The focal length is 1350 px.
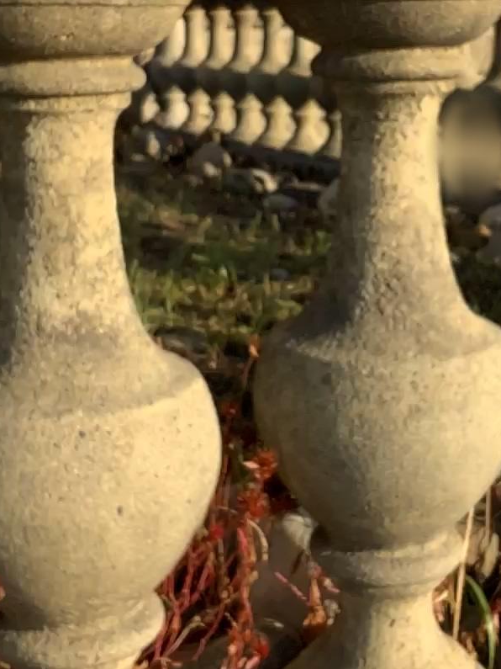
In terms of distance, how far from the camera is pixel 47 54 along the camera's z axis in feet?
2.65

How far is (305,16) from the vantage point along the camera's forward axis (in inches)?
37.0

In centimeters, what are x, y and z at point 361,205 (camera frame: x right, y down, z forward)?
(8, -9, 97)

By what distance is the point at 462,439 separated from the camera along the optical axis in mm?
978

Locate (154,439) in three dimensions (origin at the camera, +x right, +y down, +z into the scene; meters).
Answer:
(-0.06, 0.07, 0.86)

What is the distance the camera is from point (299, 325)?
1.00 m

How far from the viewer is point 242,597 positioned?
1.05 meters

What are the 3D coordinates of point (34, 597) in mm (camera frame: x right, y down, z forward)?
(-138, 168, 890)

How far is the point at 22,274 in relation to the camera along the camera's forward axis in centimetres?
86

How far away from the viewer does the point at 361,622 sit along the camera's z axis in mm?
1055

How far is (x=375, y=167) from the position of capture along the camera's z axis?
95 cm

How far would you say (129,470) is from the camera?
2.81 feet
